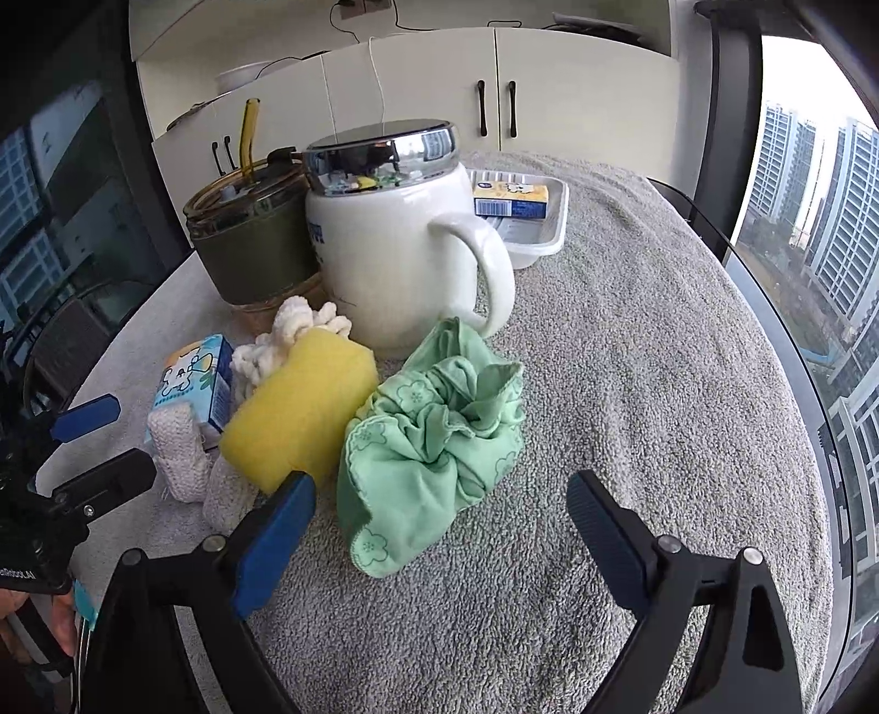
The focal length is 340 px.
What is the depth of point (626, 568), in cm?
6.5
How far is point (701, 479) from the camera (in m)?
0.124
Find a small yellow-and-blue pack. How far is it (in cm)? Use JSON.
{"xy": [511, 201], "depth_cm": 28.3}
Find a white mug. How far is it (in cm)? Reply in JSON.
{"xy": [396, 253], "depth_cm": 13.8}
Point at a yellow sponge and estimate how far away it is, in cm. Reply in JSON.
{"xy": [300, 410], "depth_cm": 10.4}
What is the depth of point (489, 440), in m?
0.118
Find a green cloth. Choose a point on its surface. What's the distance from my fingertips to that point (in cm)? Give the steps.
Where the fingertips would meet: pixel (443, 473), depth ≈ 12.9 cm
Green cloth: pixel (434, 440), depth ≈ 11.7 cm
Forward = object depth - fingertip depth = 11.7 - 12.9 = -1.2 cm
Right of the fingertips ≈ -0.3 cm
Down from the fingertips ≈ -1.6 cm
Distance = √(forward² + right² + down²) = √((-1.2)² + (-0.3)² + (-1.6)²) = 2.0 cm
